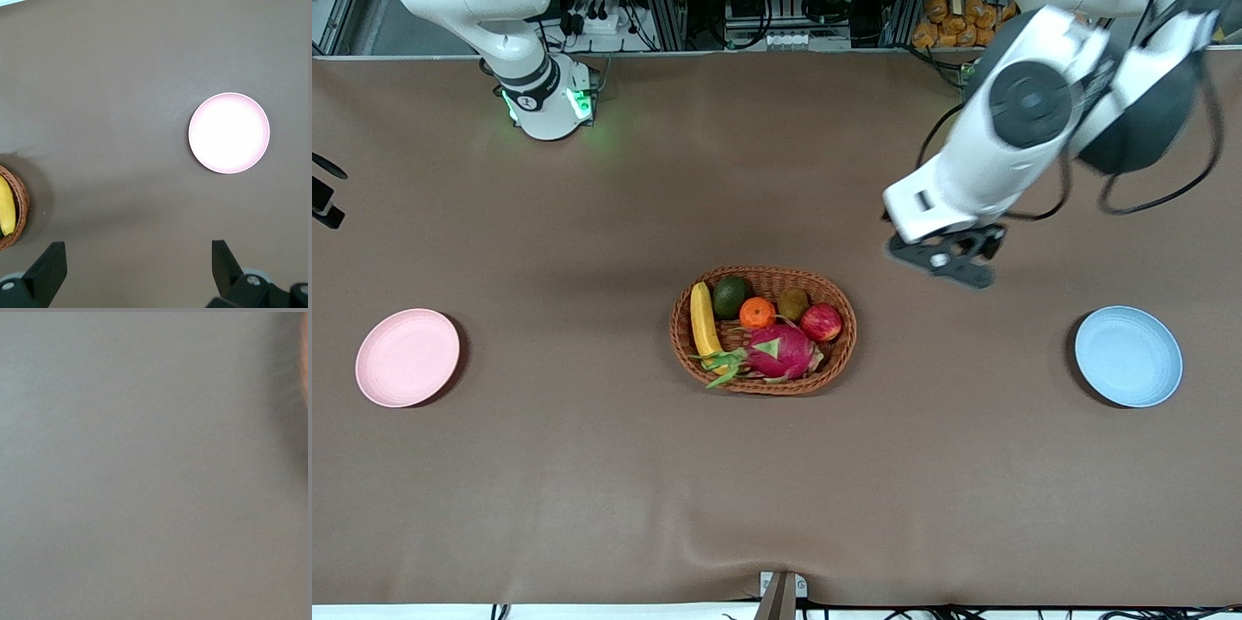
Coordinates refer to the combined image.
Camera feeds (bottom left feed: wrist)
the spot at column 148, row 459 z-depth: 473 mm
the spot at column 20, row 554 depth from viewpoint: 504 mm
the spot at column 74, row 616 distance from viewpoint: 507 mm
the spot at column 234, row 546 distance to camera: 474 mm
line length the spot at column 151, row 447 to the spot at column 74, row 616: 161 mm
